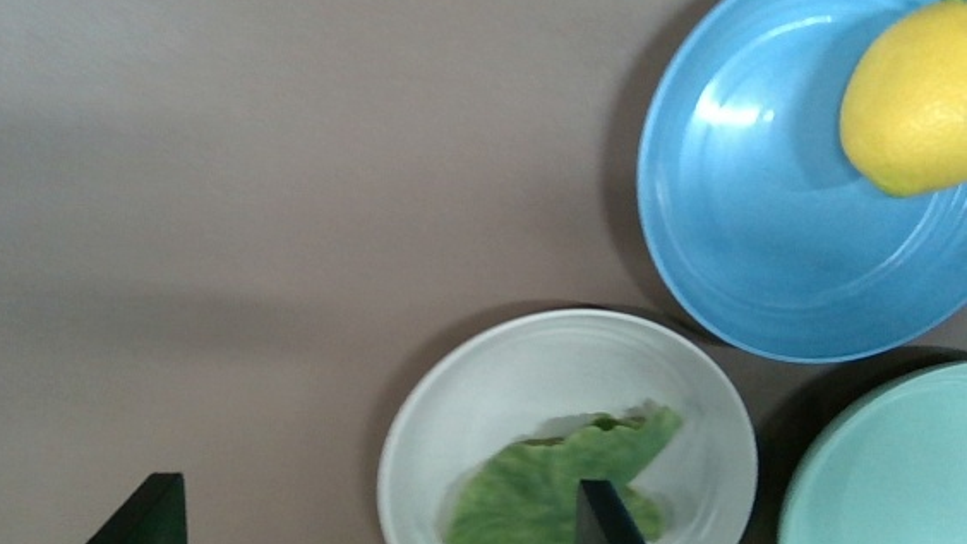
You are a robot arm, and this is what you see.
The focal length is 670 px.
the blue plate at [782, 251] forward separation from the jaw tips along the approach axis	179 mm.
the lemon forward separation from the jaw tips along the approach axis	118 mm.
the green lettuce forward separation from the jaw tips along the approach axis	191 mm.
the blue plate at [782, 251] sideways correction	Right: 193 mm.
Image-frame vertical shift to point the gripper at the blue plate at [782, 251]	Up.
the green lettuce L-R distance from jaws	Right: 58 mm.
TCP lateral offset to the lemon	Right: 208 mm.
